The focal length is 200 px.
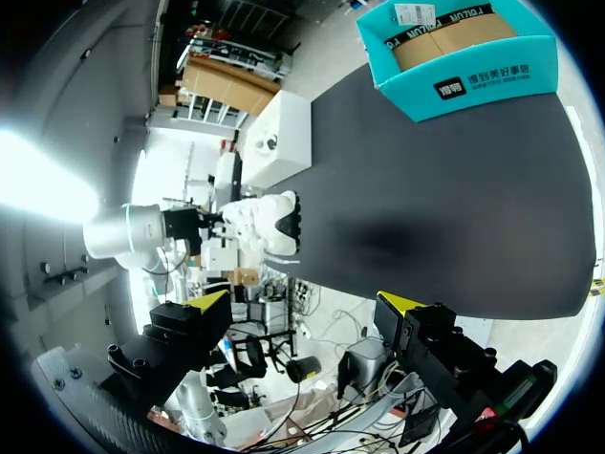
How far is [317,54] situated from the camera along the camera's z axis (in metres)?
2.067

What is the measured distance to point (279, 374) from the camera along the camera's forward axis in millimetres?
2419

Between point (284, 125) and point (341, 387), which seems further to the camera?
point (341, 387)

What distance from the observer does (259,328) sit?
206.7 cm

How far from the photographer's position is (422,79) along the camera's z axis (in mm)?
226

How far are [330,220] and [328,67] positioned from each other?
7.522 ft

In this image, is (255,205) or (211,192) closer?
(255,205)

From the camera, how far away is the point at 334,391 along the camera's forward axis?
4.392 ft

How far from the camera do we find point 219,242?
13.198 feet

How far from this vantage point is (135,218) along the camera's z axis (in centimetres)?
29.2

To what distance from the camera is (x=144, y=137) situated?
3.542 metres

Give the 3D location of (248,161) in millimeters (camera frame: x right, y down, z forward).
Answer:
(-269, -329, 954)

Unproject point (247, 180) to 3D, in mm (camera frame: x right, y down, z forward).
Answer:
(-252, -212, 879)

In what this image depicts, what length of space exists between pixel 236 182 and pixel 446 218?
68.26 inches

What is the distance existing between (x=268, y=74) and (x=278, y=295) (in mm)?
3537

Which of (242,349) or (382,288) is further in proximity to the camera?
(242,349)

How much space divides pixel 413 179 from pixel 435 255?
0.169m

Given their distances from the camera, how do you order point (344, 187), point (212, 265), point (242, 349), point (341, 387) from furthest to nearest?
point (212, 265), point (242, 349), point (341, 387), point (344, 187)

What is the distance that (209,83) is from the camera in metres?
2.573

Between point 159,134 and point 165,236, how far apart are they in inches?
208.05

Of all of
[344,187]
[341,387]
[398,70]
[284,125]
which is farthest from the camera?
[341,387]

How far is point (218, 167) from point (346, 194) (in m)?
1.719

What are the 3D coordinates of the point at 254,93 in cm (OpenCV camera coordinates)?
(-83.5, -231.2, 288.8)
